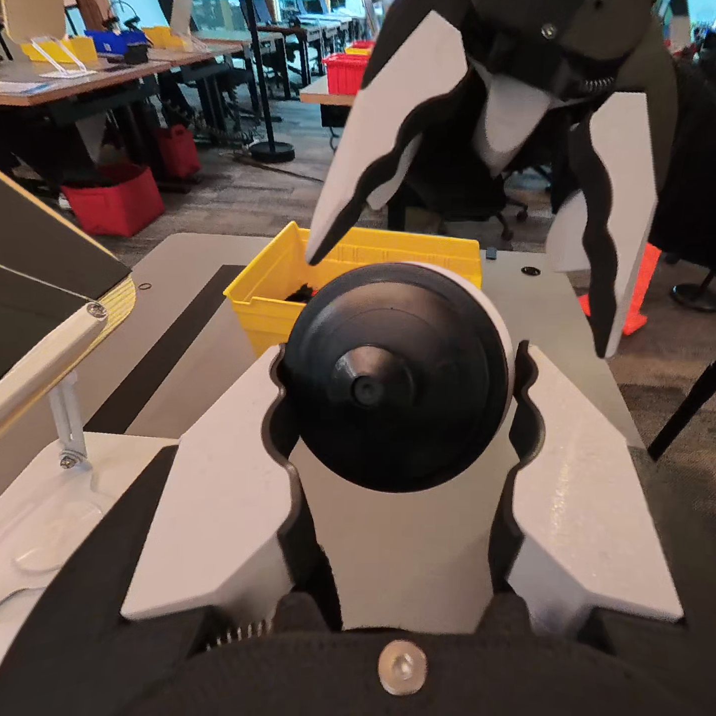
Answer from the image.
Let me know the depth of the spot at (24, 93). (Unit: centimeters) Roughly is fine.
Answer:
Close to 186 cm.
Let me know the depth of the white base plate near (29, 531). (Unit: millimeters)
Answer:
367 mm or so.
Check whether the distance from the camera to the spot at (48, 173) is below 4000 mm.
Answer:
yes
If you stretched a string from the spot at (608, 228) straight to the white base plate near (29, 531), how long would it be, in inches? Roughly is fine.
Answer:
19 in or so.
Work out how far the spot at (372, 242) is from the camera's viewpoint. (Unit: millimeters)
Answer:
615 mm.
